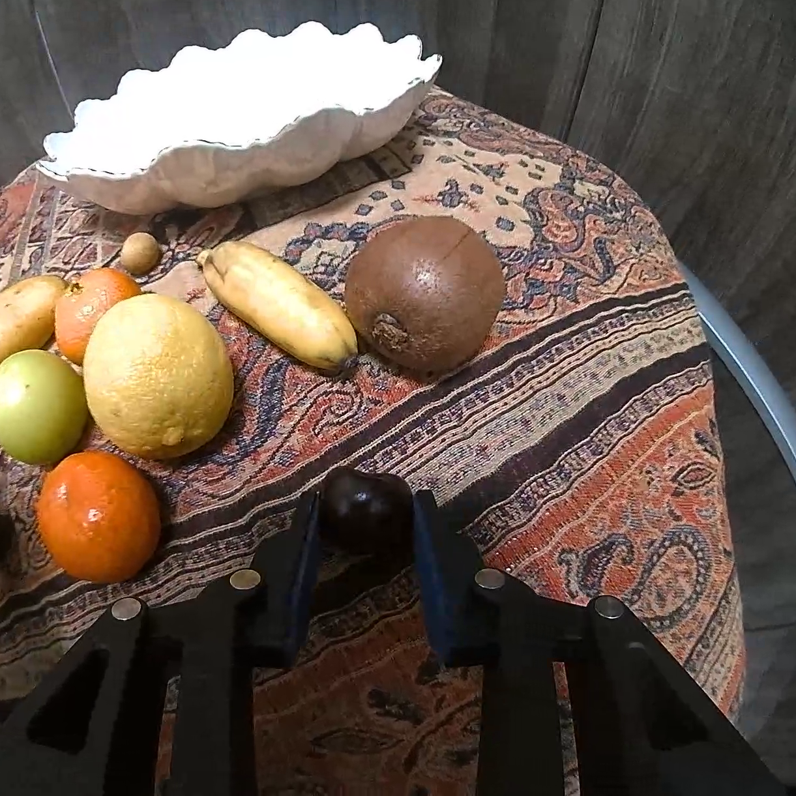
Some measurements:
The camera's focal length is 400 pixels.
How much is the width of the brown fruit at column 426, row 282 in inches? 2.1 inches
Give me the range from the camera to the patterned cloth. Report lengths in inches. 5.4 inches
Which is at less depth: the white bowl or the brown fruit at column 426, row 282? The brown fruit
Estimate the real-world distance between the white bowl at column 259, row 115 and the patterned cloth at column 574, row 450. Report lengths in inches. 13.3 inches
